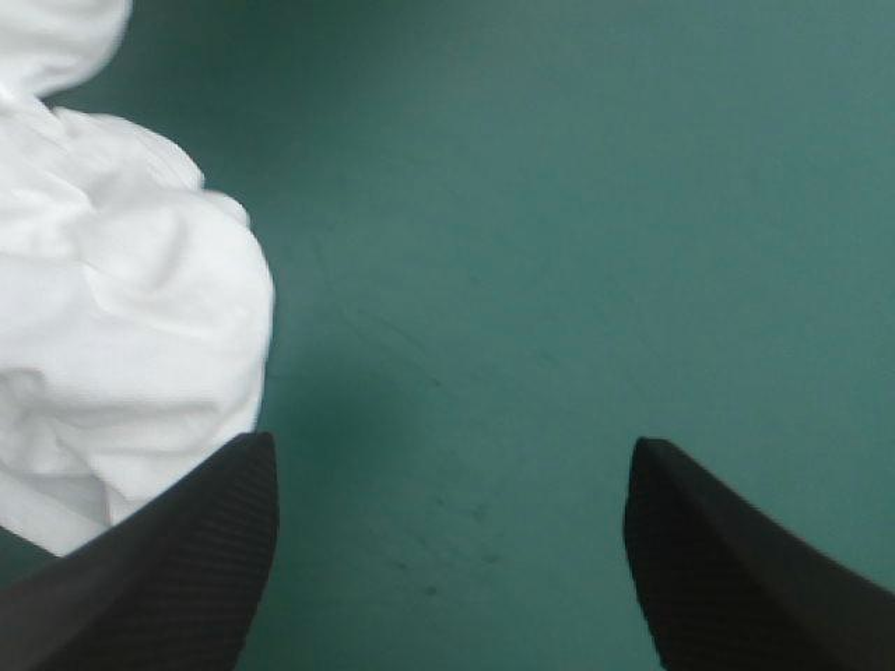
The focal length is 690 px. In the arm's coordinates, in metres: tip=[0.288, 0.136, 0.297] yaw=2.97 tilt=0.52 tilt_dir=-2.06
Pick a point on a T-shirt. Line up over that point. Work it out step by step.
T-shirt: pixel (113, 309)
Going straight down, the gripper lands at: (366, 425)
Offset right in the picture ≈ -0.100 m
Offset up in the picture ≈ 0.046 m
Picture right, in the arm's axes = (cos(yaw), sin(yaw)) = (cos(2.97), sin(2.97)) = (-0.985, 0.171)
Picture up, in the arm's axes = (-sin(yaw), cos(yaw)) = (-0.171, -0.985)
Move = offset right × picture right + offset up × picture up = -0.100 × (-0.985, 0.171) + 0.046 × (-0.171, -0.985) = (0.091, -0.062) m
New position = tip + move = (0.288, 0.136) + (0.091, -0.062) = (0.379, 0.074) m
Distance to move = √(0.091² + (-0.062)²) = 0.110 m
Lined up before moving (within 0.02 m)? 0.110 ≥ 0.02, so no
